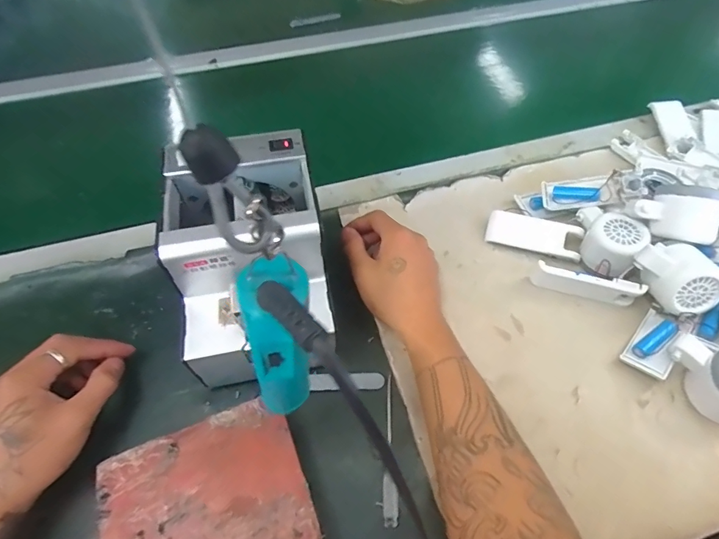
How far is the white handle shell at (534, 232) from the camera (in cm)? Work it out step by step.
Opposite edges: (489, 217), (582, 238)
Real size: about 11.0 cm
Size in the image = sqrt((582 - 489)^2 + (238 - 217)^2) = 95 px
Focal length: about 440 px
Distance = focal length * real size / size in the image = 440 * 11.0 / 95 = 50.9 cm
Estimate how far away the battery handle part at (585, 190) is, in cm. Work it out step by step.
Opposite edges: (541, 197), (620, 188)
Real size: about 9.2 cm
Size in the image = sqrt((620 - 541)^2 + (197 - 188)^2) = 80 px
Distance = focal length * real size / size in the image = 440 * 9.2 / 80 = 50.6 cm
